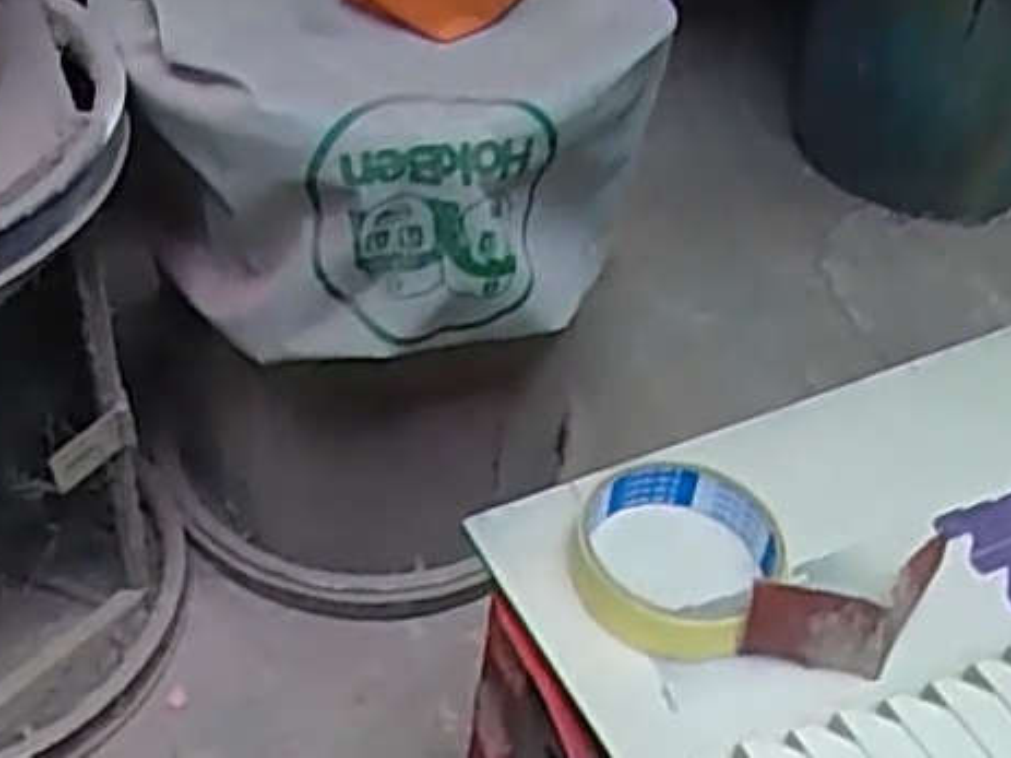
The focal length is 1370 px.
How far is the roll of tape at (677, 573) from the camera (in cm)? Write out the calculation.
Endpoints: (569, 561), (784, 561)
Physical size ≈ 8.7 cm
Apparent size = 784 − 569 = 215 px
Depth = focal length × physical size / apparent size = 1370 × 8.7 / 215 = 55.4 cm
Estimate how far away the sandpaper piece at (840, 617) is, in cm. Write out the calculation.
Endpoints: (739, 652), (947, 538)
Physical size ≈ 9.0 cm
Apparent size = √((947 − 739)² + (652 − 538)²) = 237 px
Depth = focal length × physical size / apparent size = 1370 × 9.0 / 237 = 52.0 cm
